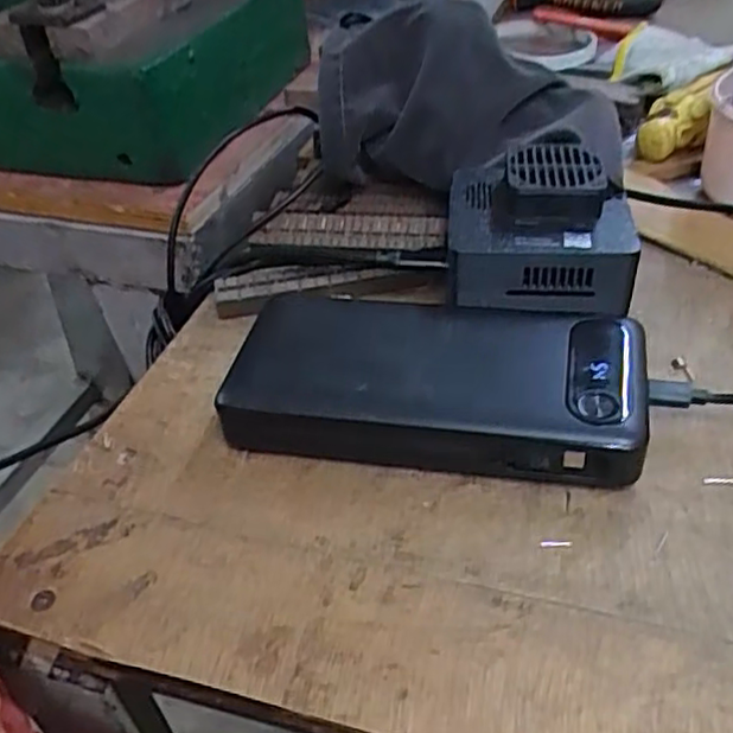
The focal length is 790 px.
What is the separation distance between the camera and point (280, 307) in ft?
1.122

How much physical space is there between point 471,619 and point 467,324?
0.381 ft

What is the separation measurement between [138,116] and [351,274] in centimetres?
23.7

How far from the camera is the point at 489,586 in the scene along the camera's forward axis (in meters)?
0.248

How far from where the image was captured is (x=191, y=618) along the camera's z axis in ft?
0.818

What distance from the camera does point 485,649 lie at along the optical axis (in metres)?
0.232

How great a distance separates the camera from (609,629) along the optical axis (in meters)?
0.233

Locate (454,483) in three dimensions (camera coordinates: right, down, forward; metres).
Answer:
(0.032, 0.042, 0.282)

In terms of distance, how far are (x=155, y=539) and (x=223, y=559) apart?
1.07 inches

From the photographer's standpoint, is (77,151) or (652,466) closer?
(652,466)

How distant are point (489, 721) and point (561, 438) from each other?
93mm

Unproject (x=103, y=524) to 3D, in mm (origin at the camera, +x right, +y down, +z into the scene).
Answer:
(-93, 56, 281)

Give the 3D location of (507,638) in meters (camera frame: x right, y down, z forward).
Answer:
(0.042, 0.082, 0.235)

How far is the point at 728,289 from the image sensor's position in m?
0.351

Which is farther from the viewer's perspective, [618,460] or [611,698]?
[618,460]

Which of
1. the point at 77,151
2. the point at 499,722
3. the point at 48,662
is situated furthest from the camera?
the point at 77,151

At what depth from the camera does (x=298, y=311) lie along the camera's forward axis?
33.8 centimetres

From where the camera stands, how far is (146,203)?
0.532 metres

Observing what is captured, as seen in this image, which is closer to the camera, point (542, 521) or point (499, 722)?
point (499, 722)

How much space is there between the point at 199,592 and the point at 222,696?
0.120 ft

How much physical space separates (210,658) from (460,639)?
7.6 centimetres

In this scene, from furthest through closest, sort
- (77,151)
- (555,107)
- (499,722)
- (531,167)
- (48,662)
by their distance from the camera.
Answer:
1. (77,151)
2. (555,107)
3. (531,167)
4. (48,662)
5. (499,722)

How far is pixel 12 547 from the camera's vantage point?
0.277m
